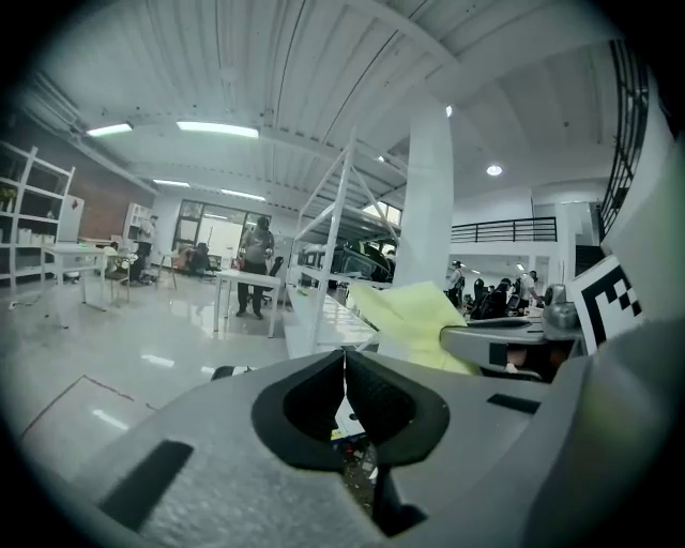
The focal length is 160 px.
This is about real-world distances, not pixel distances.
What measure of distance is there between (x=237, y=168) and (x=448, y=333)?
443.1 centimetres

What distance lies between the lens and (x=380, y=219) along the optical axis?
100.4cm

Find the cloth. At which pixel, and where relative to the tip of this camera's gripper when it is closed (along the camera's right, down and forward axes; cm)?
[414,320], offset (7.3, 0.1, 5.5)

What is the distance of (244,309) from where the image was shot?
248.0 cm

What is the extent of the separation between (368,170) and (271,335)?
212.6 cm

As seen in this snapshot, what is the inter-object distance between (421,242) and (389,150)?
77.11 inches

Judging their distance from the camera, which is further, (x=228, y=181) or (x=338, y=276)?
(x=228, y=181)

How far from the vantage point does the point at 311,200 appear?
6.151 ft

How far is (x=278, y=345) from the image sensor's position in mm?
1790

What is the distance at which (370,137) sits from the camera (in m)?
1.805

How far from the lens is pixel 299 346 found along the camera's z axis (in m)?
1.609

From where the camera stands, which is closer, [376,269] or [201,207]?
[376,269]

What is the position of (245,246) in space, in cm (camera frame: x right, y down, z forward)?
(-151.6, -39.0, 232.6)

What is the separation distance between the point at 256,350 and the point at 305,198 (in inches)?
155.06

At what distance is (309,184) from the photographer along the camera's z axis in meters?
3.506

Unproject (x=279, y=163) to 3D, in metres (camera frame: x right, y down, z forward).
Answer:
(-1.210, -2.131, 2.719)

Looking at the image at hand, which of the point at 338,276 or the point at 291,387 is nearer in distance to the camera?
the point at 291,387

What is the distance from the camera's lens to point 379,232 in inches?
52.99
